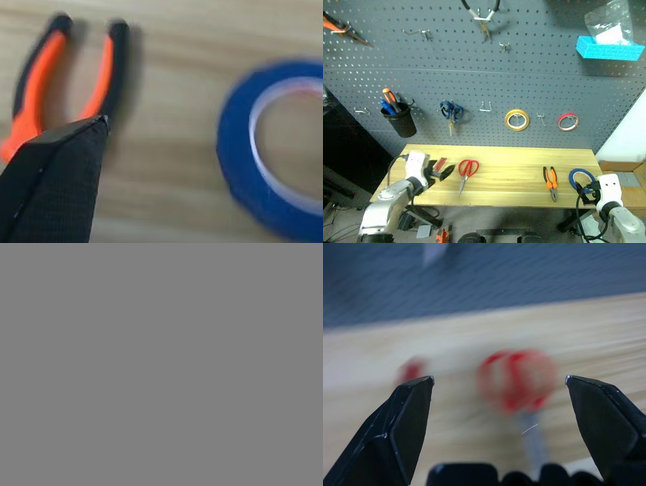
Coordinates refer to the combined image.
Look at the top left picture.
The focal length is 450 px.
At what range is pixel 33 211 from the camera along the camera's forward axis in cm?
7.1

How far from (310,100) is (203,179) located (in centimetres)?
8.4

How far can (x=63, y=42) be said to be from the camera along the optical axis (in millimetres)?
265

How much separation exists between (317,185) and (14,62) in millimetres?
186

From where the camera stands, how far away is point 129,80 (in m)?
0.263

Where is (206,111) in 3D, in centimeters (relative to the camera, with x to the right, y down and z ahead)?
(2.6, -0.6, 25.2)

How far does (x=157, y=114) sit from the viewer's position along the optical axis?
250 millimetres

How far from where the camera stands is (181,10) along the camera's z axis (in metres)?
0.296

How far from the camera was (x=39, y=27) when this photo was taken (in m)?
0.289

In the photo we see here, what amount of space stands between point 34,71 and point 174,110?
3.04 inches

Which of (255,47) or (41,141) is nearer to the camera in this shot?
(41,141)

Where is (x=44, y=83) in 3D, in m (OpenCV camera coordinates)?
(-0.062, -0.020, 0.251)

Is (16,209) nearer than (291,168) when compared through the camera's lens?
Yes

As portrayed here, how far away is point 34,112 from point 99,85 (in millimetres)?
35

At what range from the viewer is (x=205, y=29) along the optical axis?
286 mm

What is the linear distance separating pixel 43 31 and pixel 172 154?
0.118 meters

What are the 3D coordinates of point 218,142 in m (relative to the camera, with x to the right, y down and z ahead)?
(0.031, 0.011, 0.240)

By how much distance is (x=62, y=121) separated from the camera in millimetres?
247

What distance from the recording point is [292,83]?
26.1 cm

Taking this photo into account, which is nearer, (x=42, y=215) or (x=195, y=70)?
(x=42, y=215)

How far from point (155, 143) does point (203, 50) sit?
7.1 centimetres
